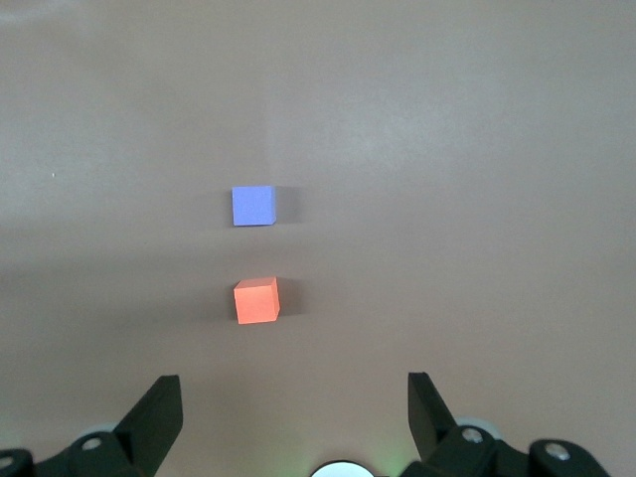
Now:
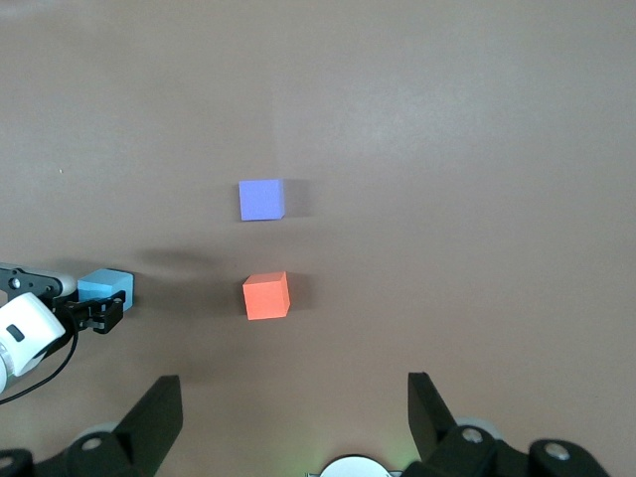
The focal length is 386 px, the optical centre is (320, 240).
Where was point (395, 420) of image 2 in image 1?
[382, 425]
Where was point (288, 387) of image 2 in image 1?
[277, 392]
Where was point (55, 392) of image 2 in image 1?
[39, 398]
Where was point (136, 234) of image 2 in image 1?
[128, 238]
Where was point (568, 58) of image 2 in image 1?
[546, 77]
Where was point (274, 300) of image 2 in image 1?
[265, 305]
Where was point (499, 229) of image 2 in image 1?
[482, 237]
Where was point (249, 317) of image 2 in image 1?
[240, 321]
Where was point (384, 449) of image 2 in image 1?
[371, 455]
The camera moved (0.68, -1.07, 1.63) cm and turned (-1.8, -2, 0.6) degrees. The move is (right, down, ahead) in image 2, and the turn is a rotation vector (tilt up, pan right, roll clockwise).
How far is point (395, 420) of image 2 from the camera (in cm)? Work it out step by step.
Same point in image 1: (382, 425)
Lens distortion: small
Corrected for the turn = (382, 425) rotated by (1.8, 2, -0.6) degrees = (397, 411)
Shift in y = 411 - 420 = -9 px, too small to triangulate
Estimated depth: about 71.7 cm
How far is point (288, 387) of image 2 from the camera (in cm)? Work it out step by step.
Same point in image 1: (277, 392)
Lens distortion: small
Corrected for the turn = (277, 392) rotated by (1.8, 2, -0.6) degrees = (293, 378)
Shift in y = 378 - 387 = -9 px, too small to triangulate
Estimated depth: about 71.2 cm
